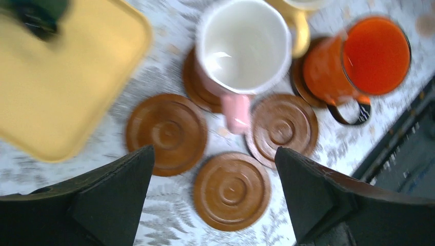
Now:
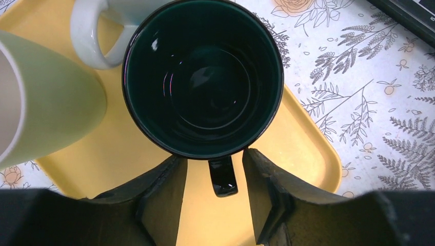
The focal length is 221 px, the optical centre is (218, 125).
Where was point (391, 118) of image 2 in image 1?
out of view
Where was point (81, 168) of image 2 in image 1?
out of view
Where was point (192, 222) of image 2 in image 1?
[60, 99]
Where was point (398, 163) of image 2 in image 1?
[195, 15]
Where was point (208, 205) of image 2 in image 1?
[68, 82]
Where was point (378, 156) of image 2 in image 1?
[181, 14]
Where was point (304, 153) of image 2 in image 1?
[125, 24]
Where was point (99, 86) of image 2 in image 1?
out of view
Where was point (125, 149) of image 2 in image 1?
out of view
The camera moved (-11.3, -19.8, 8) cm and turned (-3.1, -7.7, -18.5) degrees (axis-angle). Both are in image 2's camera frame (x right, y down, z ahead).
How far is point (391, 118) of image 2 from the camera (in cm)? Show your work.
In image 1: out of view, so can't triangulate
Depth: about 20.7 cm
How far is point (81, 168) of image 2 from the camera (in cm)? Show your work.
In image 1: out of view, so can't triangulate
Depth: about 21.1 cm
